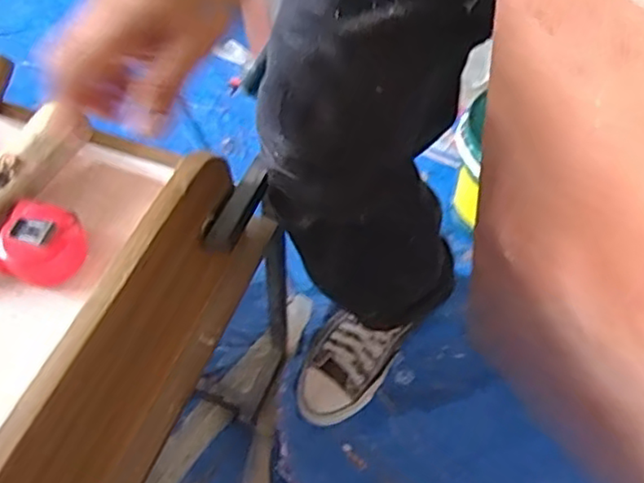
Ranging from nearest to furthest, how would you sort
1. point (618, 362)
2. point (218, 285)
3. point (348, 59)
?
point (348, 59) → point (618, 362) → point (218, 285)

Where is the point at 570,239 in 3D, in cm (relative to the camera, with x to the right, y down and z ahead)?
(17.9, -0.2, 45.1)

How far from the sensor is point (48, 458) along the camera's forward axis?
1.413 feet

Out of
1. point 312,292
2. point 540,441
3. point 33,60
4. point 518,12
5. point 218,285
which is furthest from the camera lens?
point 33,60

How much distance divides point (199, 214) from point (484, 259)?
0.943ft

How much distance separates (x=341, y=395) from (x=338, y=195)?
0.393m

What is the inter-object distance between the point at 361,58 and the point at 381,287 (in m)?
0.304

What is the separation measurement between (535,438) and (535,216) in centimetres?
44.8

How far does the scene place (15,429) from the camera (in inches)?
15.79

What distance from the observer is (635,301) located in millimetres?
423

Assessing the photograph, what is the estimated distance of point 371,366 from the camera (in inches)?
33.00

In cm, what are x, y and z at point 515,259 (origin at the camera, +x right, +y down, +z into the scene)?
(17.2, 1.6, 55.8)

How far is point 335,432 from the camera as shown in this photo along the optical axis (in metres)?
0.835

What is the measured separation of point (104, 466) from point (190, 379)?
0.107m

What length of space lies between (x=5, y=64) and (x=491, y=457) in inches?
28.03

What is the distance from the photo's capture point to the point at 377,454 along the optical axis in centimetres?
82.4

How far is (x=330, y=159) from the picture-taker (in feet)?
1.606

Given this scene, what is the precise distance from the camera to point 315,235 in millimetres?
616

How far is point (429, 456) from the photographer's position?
82.0cm

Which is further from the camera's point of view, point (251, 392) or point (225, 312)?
point (251, 392)

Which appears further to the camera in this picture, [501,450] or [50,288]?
[501,450]

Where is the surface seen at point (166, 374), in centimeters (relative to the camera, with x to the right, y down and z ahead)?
(-13.2, 11.3, 55.2)

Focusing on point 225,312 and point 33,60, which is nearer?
point 225,312
